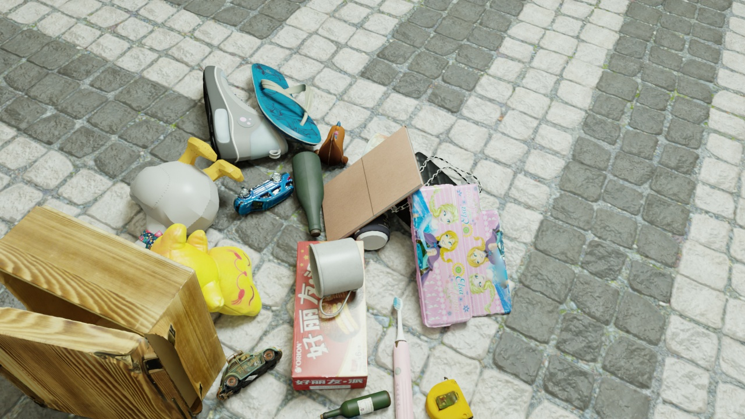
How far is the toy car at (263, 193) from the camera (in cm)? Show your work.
Edges: (234, 208), (292, 180)
Real size ≈ 11.9 cm
Size in the image = sqrt((292 - 234)^2 + (208 - 180)^2) = 64 px
Focal length ≈ 530 px
Distance = focal length * real size / size in the image = 530 * 11.9 / 64 = 98.5 cm
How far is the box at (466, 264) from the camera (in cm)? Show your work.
Edges: (446, 184), (463, 322)
Real size ≈ 23.2 cm
Size in the image = sqrt((463 - 446)^2 + (322 - 184)^2) = 139 px
Distance = focal length * real size / size in the image = 530 * 23.2 / 139 = 88.5 cm
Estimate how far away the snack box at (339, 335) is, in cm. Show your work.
Edges: (324, 242), (328, 389)
Real size ≈ 23.6 cm
Size in the image = sqrt((328 - 324)^2 + (389 - 242)^2) = 147 px
Distance = focal length * real size / size in the image = 530 * 23.6 / 147 = 85.1 cm
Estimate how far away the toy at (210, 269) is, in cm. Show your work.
Edges: (171, 224), (257, 314)
Real size ≈ 19.1 cm
Size in the image = sqrt((257 - 171)^2 + (314 - 224)^2) = 124 px
Distance = focal length * real size / size in the image = 530 * 19.1 / 124 = 81.6 cm
